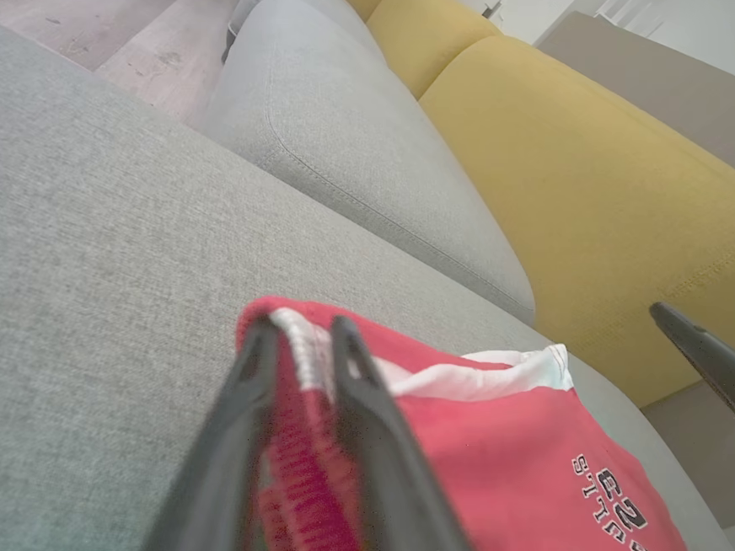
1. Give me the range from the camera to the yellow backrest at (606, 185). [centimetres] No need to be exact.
81cm
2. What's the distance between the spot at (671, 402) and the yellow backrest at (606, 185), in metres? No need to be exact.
0.44m
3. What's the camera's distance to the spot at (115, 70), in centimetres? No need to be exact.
96cm
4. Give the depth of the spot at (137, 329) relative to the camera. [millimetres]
124mm
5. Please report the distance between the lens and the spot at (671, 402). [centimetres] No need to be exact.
86cm
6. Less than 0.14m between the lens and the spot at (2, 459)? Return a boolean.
true
